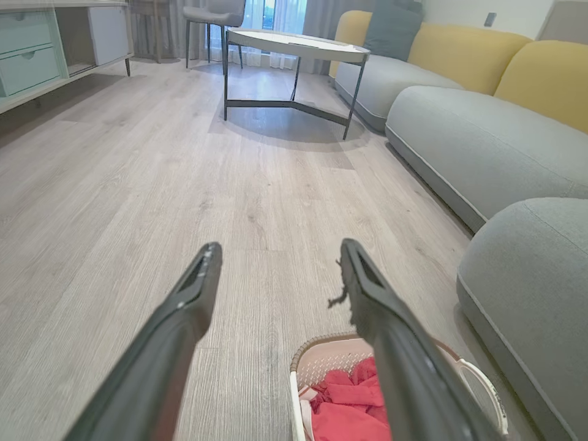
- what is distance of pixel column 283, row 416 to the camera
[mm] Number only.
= 531
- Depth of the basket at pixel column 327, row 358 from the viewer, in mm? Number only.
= 512
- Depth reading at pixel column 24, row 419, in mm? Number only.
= 469
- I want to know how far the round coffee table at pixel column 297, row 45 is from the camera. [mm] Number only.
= 1490
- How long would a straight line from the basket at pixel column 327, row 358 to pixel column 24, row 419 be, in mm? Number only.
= 514
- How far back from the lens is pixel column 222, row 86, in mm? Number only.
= 2402
